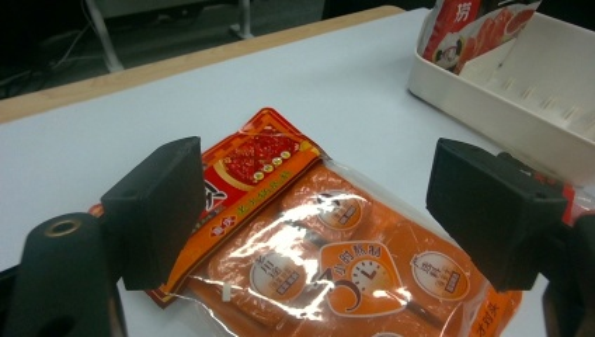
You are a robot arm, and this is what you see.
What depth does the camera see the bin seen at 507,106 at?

Approximately 11.4in.

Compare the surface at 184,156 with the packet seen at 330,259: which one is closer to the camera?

The surface at 184,156.

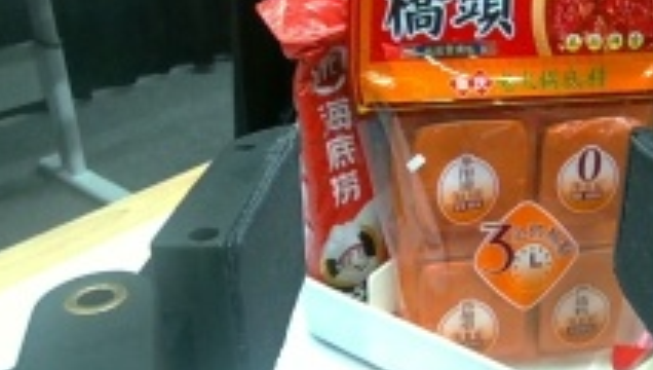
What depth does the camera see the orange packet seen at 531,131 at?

Approximately 13.2in.

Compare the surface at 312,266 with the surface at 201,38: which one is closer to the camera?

The surface at 312,266.

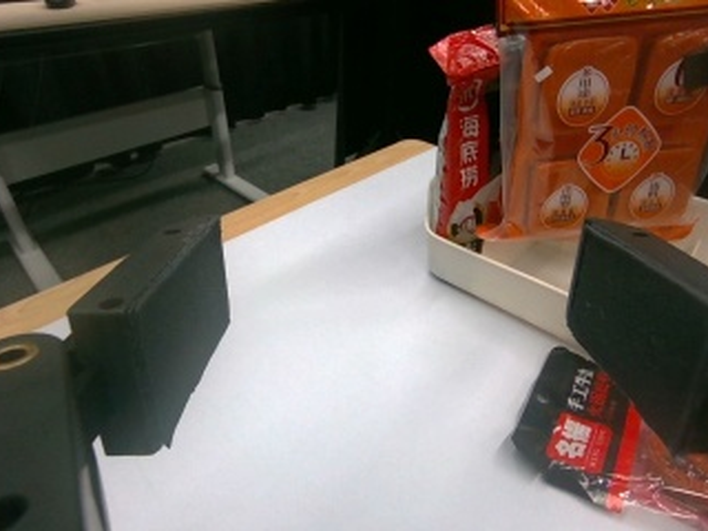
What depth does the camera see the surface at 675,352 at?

Approximately 3.0in.

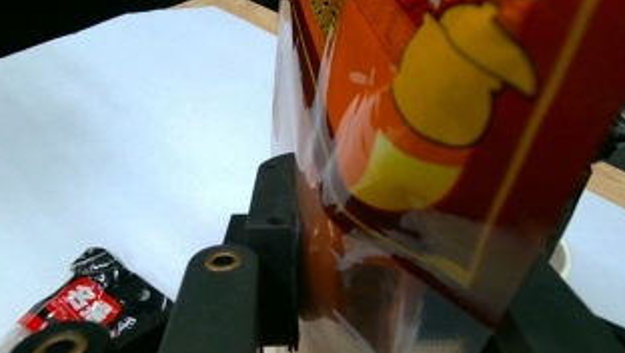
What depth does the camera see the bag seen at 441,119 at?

Approximately 1.8in.

